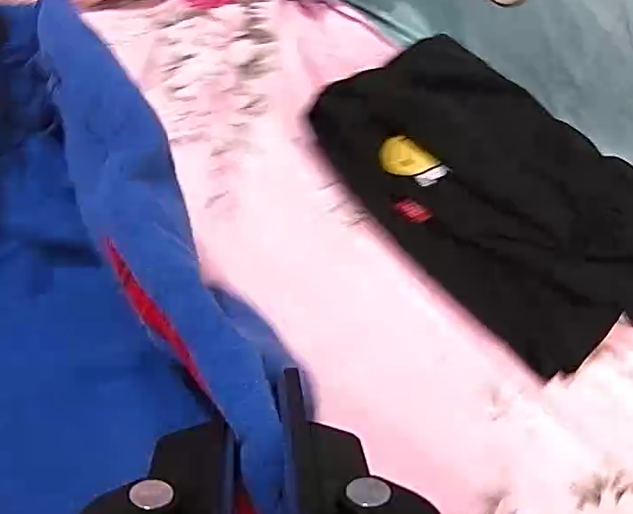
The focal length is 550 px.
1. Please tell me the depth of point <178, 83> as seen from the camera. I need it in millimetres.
449 mm
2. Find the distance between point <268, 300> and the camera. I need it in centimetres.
33.5 cm
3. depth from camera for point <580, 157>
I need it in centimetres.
37.2 cm
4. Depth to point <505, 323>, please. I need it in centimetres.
33.9 cm
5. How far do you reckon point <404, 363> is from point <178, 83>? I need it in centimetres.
29.9 cm
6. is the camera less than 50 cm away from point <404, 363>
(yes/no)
Yes
